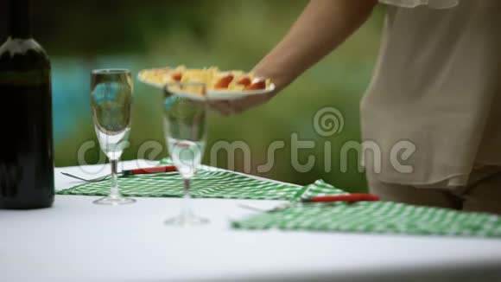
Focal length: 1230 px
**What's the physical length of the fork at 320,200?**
0.21 metres.

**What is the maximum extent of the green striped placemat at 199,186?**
0.50 metres.

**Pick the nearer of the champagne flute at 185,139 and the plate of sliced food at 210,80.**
The champagne flute.

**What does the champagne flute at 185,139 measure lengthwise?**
0.20 metres.

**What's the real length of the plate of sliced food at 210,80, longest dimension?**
0.23 metres.

